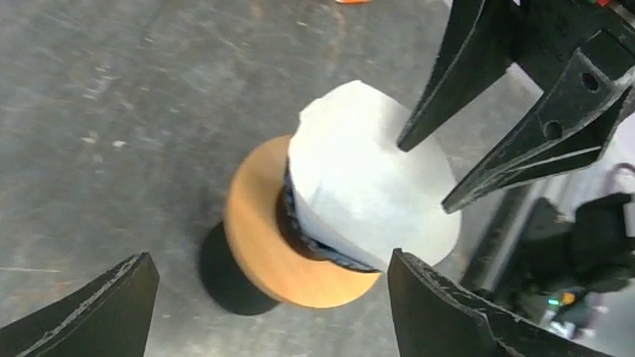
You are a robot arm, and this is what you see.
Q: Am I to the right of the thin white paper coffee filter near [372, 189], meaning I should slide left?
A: No.
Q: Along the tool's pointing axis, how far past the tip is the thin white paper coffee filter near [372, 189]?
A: I'd say 9.7cm.
